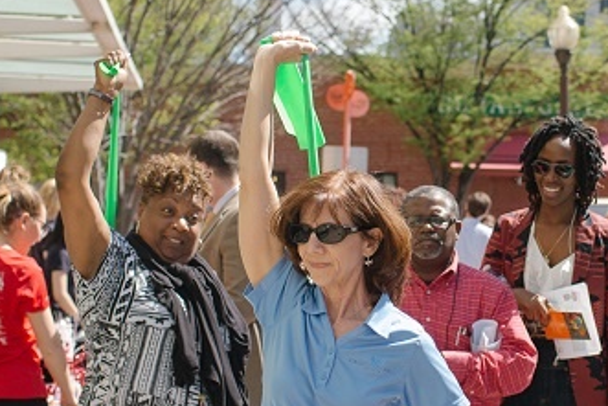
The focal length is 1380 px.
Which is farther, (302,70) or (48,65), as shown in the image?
(48,65)

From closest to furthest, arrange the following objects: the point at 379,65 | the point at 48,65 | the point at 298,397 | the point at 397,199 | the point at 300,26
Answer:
the point at 298,397, the point at 397,199, the point at 48,65, the point at 300,26, the point at 379,65

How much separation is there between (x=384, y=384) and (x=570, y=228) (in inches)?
78.4

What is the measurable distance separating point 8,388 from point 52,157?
21008mm

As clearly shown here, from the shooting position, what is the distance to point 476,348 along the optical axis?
464 cm

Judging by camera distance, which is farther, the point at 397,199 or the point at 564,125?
the point at 564,125

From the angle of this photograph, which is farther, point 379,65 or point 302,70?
point 379,65

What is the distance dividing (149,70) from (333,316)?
19.6 metres

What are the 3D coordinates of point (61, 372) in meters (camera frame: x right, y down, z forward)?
(-1.04, 0.73, 6.17)

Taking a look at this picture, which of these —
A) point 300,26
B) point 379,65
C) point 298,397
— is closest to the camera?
point 298,397

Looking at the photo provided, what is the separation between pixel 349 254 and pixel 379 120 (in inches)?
1498

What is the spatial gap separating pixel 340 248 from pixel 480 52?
30.5 m

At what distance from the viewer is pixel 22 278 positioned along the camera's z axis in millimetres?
6408

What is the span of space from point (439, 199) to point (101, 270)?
3.94 ft

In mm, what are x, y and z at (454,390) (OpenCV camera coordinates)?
(378, 472, 3449)

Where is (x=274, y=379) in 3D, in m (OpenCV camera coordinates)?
(-0.07, 0.44, 3.50)

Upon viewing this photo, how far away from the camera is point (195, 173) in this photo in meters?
4.82

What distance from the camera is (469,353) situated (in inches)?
182

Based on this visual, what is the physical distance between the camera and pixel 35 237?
6.59m

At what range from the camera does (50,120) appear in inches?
1016

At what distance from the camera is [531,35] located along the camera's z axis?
3341cm

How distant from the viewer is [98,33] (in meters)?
12.3

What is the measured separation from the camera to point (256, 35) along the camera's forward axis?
22860mm
